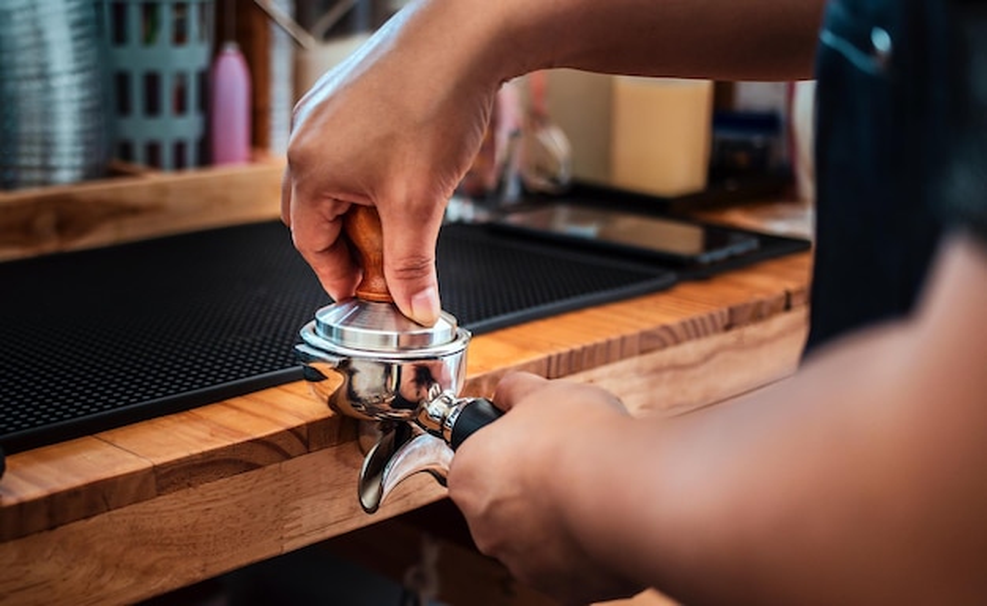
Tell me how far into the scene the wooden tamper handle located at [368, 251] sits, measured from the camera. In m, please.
0.870 m
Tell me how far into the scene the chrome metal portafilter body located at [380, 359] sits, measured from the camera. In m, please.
0.838 m
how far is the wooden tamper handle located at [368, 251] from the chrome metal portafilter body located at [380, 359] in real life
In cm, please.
5.5 cm
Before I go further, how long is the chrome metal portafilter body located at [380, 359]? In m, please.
0.068 m
